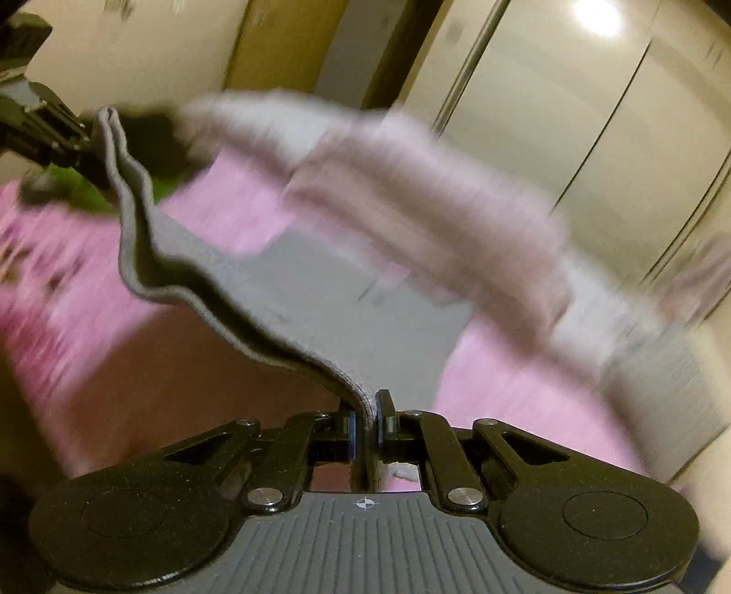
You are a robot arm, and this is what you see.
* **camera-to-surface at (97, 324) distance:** 493 millimeters.
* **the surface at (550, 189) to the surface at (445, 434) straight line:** 2165 millimeters.
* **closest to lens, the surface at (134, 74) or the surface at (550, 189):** The surface at (134, 74).
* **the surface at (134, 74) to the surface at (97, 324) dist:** 1601 millimeters.
